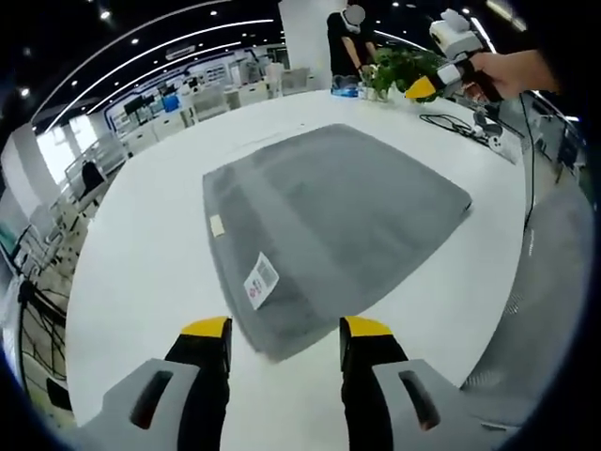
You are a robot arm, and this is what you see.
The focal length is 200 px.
Taking the label seen at (x=261, y=280) as the reference, the towel seen at (x=333, y=225) is farther away by 0.062 meters.
The photo places the point at (x=145, y=113) at a depth of 3.619 meters.
Out of the point at (x=427, y=109) and the point at (x=247, y=189), the one further from the camera is the point at (x=427, y=109).
Ranking the point at (x=408, y=114) and the white table seen at (x=141, y=263) by depth, the farther comes out as the point at (x=408, y=114).
The estimated distance from the towel seen at (x=333, y=225) to the white table seen at (x=141, y=263) is 0.278 meters.
